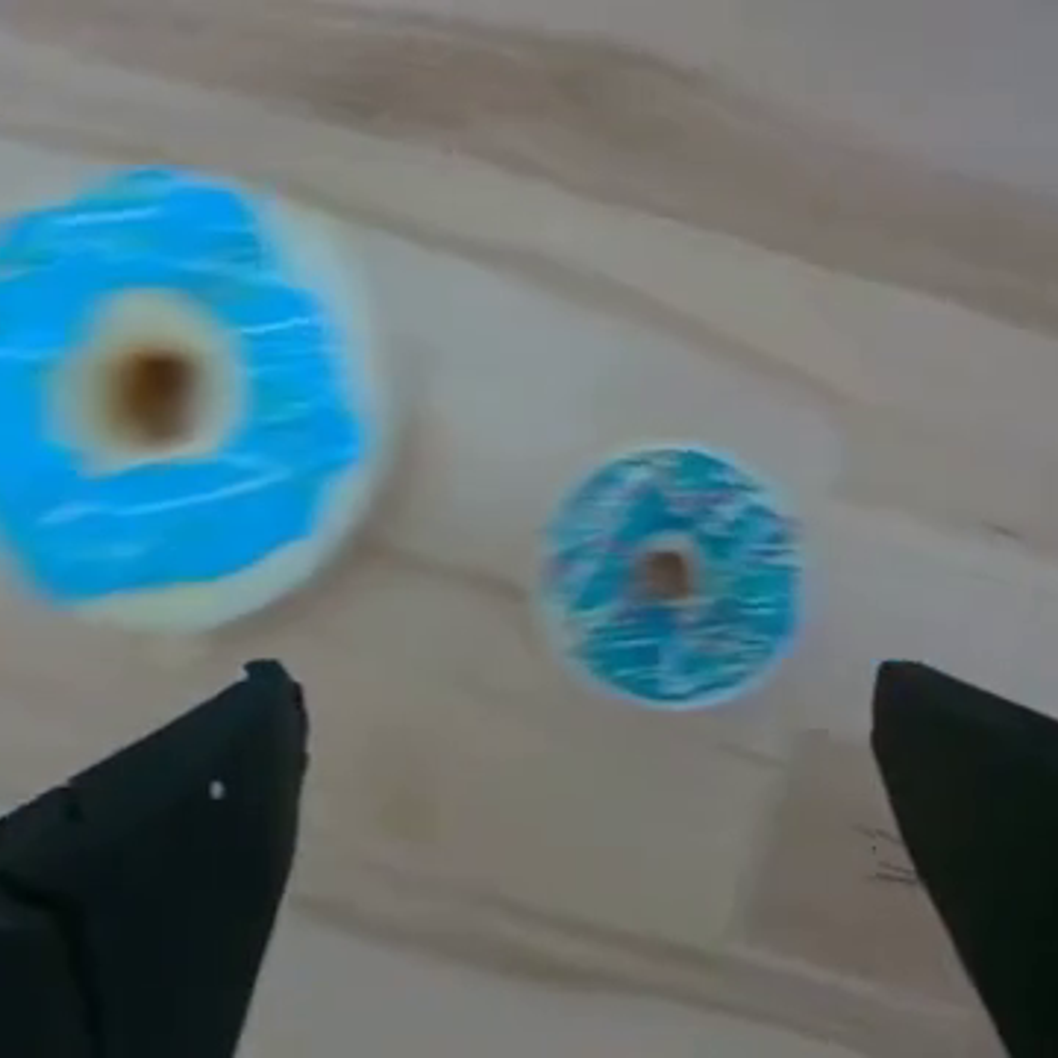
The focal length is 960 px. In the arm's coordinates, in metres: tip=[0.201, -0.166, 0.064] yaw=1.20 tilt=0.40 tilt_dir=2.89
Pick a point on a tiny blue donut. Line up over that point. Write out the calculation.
Tiny blue donut: at (668, 574)
Going straight down, the gripper lands at: (577, 657)
Gap right in the picture ≈ 0.016 m
Gap up in the picture ≈ 0.015 m
Picture right, in the arm's axes = (cos(yaw), sin(yaw)) = (cos(1.20), sin(1.20)) = (0.362, 0.932)
Picture up, in the arm's axes = (-sin(yaw), cos(yaw)) = (-0.932, 0.362)
Move = gap right × picture right + gap up × picture up = 0.016 × (0.362, 0.932) + 0.015 × (-0.932, 0.362) = (-0.008, 0.020) m
Goal = tip + move = (0.201, -0.166) + (-0.008, 0.020) = (0.193, -0.146) m
Length of the move = √((-0.008)² + 0.020²) = 0.022 m
Lined up to begin with (within 0.02 m)? 0.022 ≥ 0.02, so no
